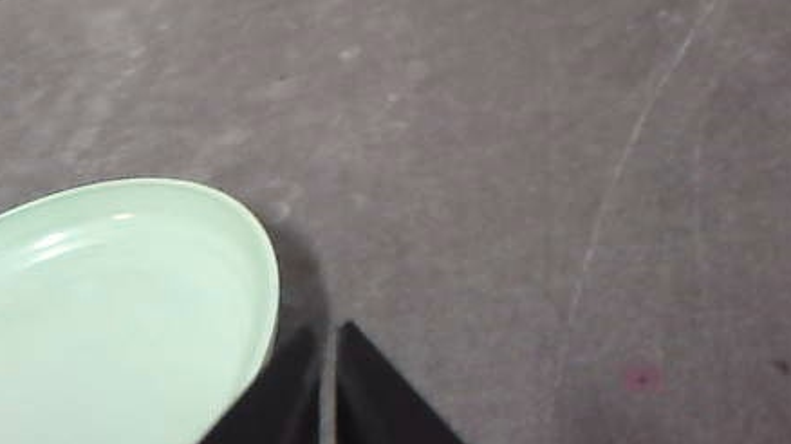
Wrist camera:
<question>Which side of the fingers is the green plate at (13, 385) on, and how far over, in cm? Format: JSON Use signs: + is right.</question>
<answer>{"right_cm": -11.6}</answer>
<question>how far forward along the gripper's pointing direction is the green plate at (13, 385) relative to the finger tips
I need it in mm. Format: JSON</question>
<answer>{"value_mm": 148}</answer>
